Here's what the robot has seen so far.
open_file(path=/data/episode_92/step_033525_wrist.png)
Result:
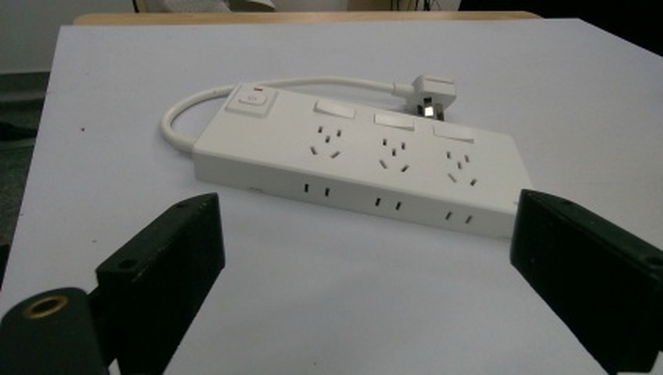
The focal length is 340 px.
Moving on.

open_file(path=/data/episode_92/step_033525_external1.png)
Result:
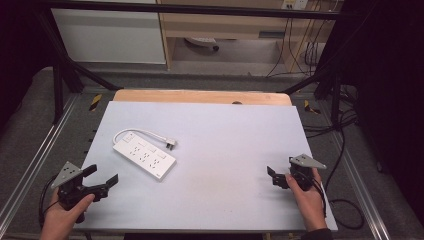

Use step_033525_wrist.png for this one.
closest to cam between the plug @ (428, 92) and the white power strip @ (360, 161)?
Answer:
The white power strip
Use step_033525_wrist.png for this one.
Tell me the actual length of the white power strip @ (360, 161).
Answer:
25.5 cm
